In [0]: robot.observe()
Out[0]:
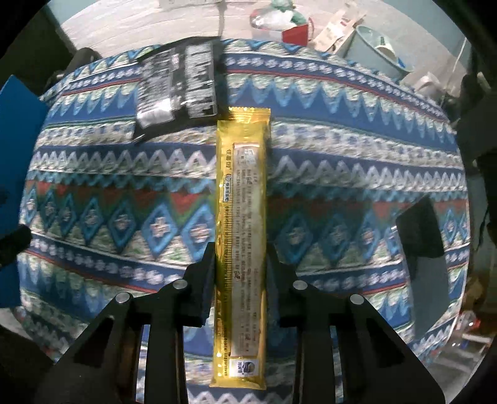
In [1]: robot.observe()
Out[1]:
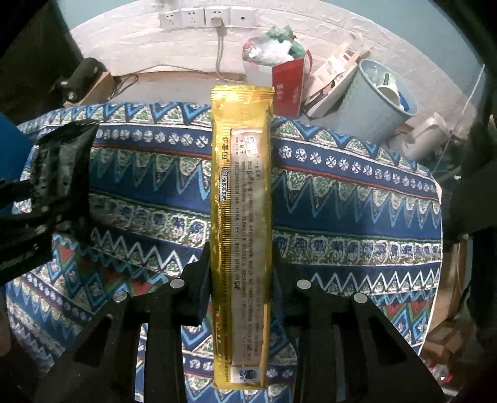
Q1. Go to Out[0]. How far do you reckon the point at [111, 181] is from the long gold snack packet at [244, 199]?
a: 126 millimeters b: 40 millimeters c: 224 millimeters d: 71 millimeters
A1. a

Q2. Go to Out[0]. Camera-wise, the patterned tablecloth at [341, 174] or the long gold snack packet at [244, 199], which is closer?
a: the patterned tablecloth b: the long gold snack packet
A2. b

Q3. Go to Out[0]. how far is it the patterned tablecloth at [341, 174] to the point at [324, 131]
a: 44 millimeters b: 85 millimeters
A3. a

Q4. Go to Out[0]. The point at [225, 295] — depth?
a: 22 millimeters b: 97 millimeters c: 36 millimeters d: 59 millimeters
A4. b

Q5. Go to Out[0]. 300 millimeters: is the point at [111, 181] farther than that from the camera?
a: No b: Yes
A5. a

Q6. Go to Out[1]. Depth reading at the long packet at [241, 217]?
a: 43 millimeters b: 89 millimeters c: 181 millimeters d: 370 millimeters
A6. b

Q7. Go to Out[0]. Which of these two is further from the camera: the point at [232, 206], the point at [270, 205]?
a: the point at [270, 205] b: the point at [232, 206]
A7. a

